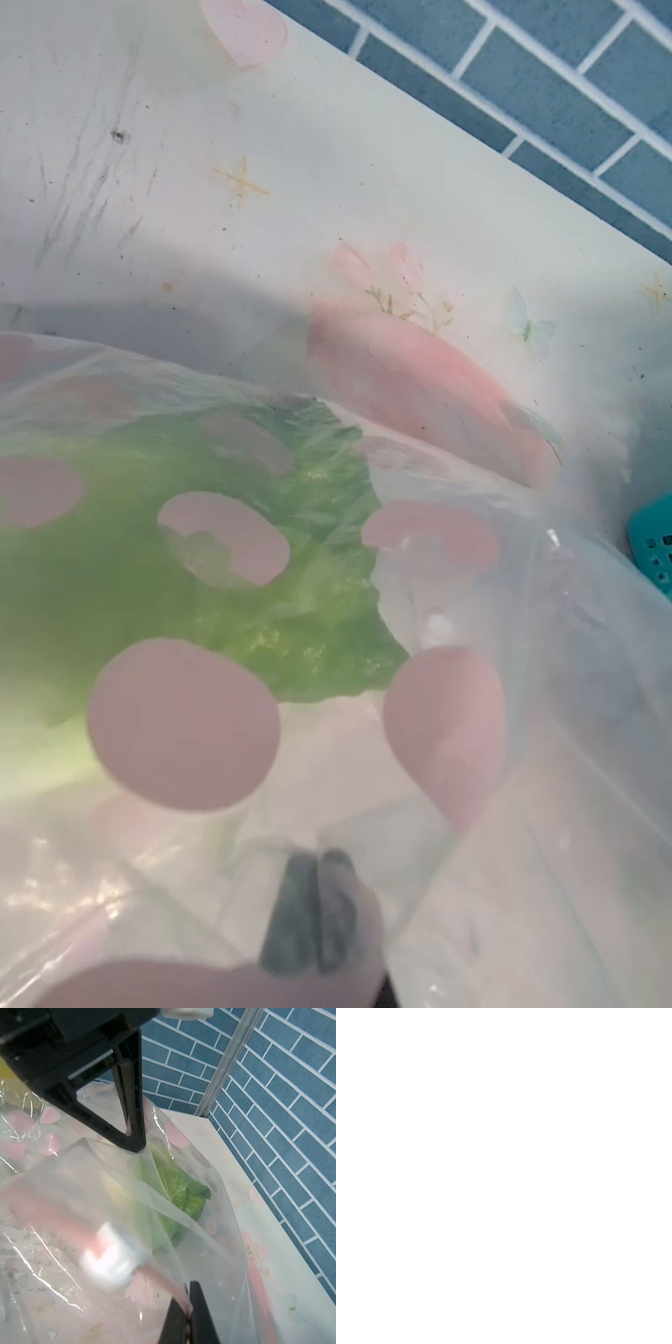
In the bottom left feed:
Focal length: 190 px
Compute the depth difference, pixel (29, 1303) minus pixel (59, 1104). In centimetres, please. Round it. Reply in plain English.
Pixel (29, 1303) sits 9cm further back.
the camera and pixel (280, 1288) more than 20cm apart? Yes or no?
Yes
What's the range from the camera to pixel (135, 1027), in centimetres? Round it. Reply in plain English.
Somewhere near 9cm.
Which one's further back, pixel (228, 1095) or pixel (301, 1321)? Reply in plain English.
My answer is pixel (228, 1095).
